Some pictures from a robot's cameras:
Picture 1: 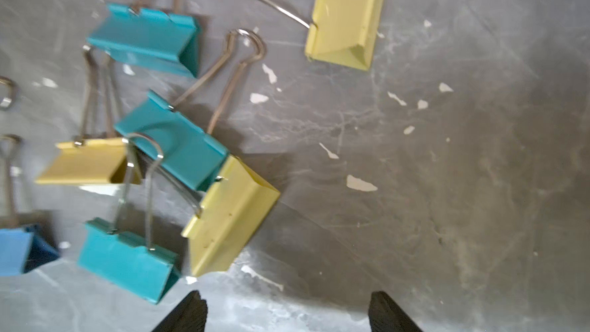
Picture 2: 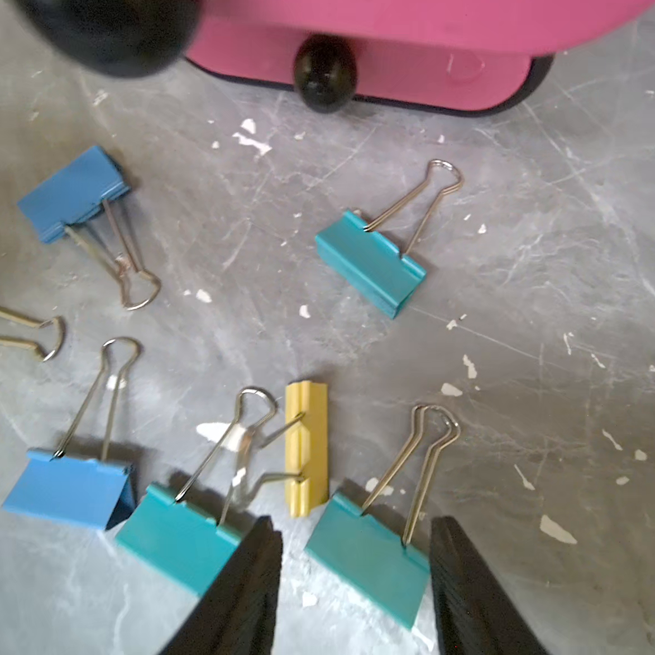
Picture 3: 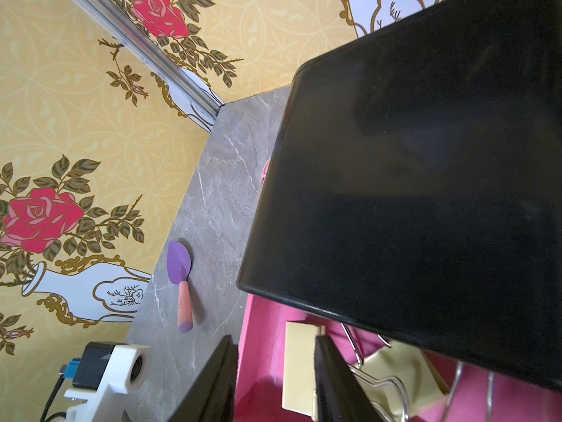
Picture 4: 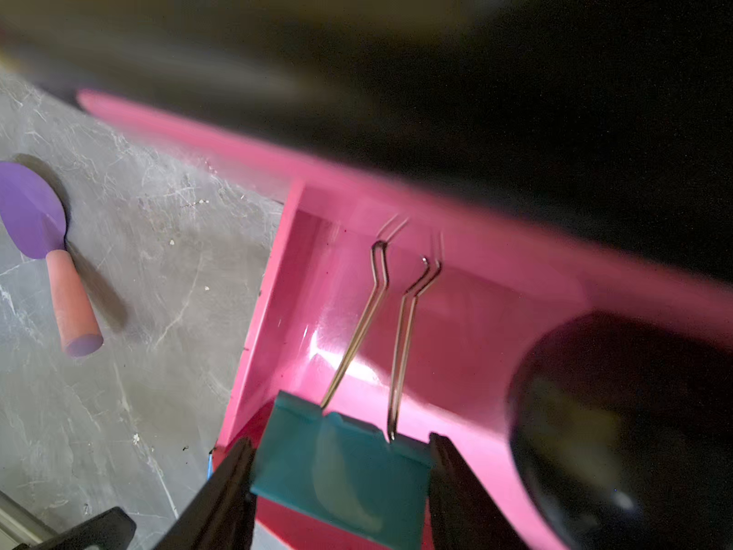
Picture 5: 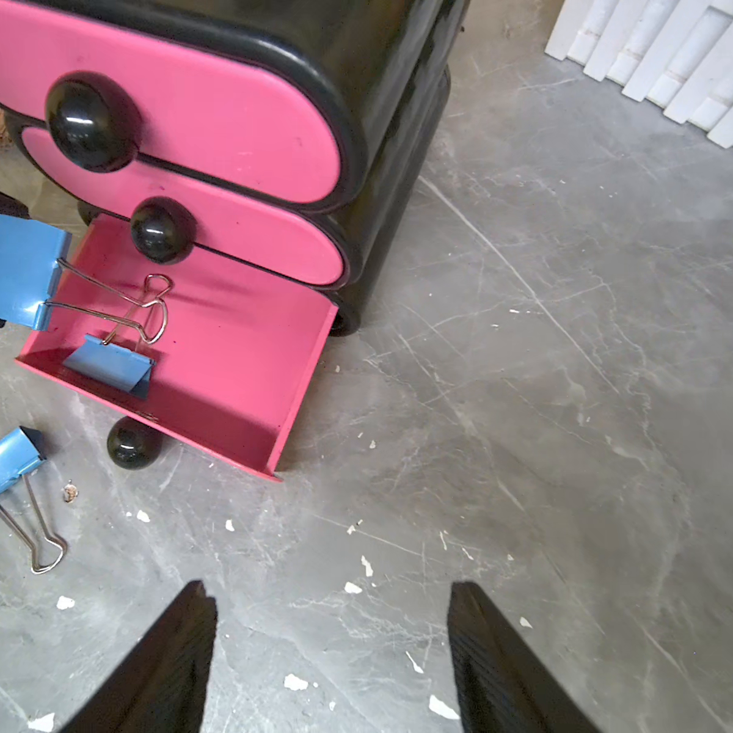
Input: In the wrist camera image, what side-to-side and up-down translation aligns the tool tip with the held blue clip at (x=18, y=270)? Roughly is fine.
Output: 6 inches left and 1 inch up
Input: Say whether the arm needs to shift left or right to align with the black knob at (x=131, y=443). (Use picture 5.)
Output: left
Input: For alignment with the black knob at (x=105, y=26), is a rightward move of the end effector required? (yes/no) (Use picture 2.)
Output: no
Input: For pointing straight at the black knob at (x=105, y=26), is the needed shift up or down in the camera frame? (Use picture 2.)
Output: up
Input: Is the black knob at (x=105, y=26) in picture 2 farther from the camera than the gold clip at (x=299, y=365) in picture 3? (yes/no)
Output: no
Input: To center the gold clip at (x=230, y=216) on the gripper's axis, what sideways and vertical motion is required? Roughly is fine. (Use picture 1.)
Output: 1 inch left and 1 inch up
